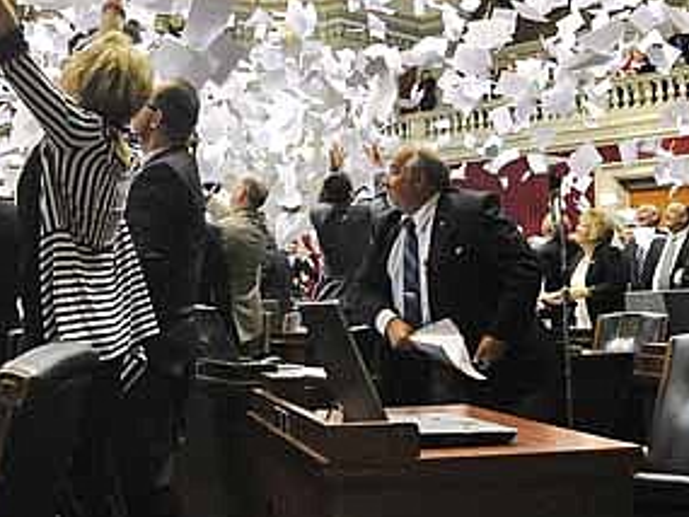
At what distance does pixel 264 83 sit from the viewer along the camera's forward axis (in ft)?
25.6

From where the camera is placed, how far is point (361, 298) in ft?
13.3

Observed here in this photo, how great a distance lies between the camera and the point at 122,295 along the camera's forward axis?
2.67 meters

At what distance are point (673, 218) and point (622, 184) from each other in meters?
8.42

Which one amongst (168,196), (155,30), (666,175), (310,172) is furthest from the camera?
(310,172)

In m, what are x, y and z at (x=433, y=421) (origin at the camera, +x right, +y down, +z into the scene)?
(0.16, 0.29, 2.14)

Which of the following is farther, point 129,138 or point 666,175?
point 666,175

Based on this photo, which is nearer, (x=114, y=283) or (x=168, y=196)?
(x=114, y=283)

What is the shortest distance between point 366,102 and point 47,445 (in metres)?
6.35

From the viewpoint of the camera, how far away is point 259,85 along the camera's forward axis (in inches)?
308

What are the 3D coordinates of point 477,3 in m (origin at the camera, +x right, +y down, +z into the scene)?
(1.98, -3.80, 17.50)

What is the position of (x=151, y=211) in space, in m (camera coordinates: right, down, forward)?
(-0.50, -0.12, 3.09)

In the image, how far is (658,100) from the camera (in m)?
14.8

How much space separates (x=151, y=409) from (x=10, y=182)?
3.89 metres

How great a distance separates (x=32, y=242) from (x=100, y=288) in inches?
7.9

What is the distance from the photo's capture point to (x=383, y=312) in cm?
371

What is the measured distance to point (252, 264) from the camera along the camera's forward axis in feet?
15.9

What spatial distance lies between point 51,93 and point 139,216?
2.29 feet

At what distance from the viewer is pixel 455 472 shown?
1786mm

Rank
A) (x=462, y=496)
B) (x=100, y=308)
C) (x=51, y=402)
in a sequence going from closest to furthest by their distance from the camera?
(x=51, y=402) < (x=462, y=496) < (x=100, y=308)

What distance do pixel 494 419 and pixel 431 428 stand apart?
1.14 feet

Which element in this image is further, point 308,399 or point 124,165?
point 308,399

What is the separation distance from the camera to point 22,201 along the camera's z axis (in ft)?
8.63
